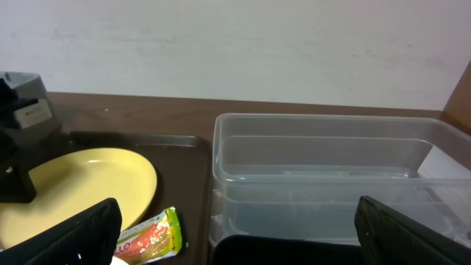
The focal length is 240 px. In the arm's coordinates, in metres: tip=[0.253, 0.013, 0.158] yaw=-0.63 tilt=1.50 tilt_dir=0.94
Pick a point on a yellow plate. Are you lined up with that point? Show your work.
Yellow plate: at (92, 175)
Where the gripper would land if lowered vertically: below the image
Gap right in the image ≈ -0.207 m
Gap up in the image ≈ 0.207 m
Image right, in the arm's axes = (cos(yaw), sin(yaw)) = (cos(-0.63), sin(-0.63)) = (0.808, -0.589)
Image up, in the arm's axes = (-sin(yaw), cos(yaw)) = (0.589, 0.808)
Move = gap right * image right + gap up * image up = -0.207 * (0.808, -0.589) + 0.207 * (0.589, 0.808) = (-0.045, 0.289) m
Goal = tip + move = (0.253, 0.013) + (-0.045, 0.289) = (0.208, 0.302) m
Length of the move = sqrt((-0.045)^2 + 0.289^2) = 0.292 m
Lined up (within 0.02 m)? 0.292 >= 0.02, so no
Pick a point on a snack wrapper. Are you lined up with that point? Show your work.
Snack wrapper: at (149, 243)
Where the gripper would land if lowered vertically: below the image
Gap right in the image ≈ -0.086 m
Gap up in the image ≈ 0.096 m
Image right, in the arm's axes = (cos(yaw), sin(yaw)) = (cos(-0.63), sin(-0.63)) = (0.808, -0.589)
Image up, in the arm's axes = (-sin(yaw), cos(yaw)) = (0.589, 0.808)
Move = gap right * image right + gap up * image up = -0.086 * (0.808, -0.589) + 0.096 * (0.589, 0.808) = (-0.013, 0.128) m
Goal = tip + move = (0.253, 0.013) + (-0.013, 0.128) = (0.240, 0.141) m
Length of the move = sqrt((-0.013)^2 + 0.128^2) = 0.129 m
Lined up (within 0.02 m)? 0.129 >= 0.02, so no
